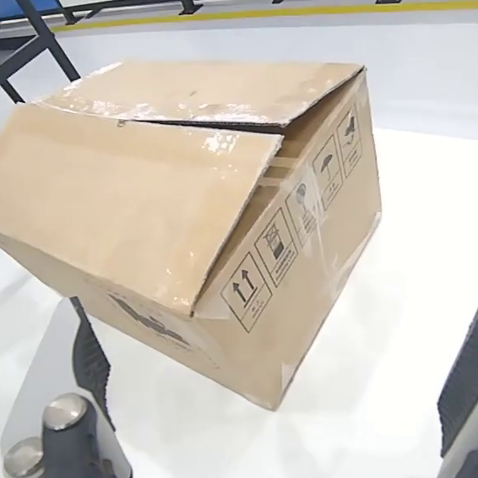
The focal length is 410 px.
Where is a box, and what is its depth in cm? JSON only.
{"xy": [206, 205], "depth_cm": 24.7}
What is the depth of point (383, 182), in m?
0.460
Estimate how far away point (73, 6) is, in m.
3.294
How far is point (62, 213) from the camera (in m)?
0.292
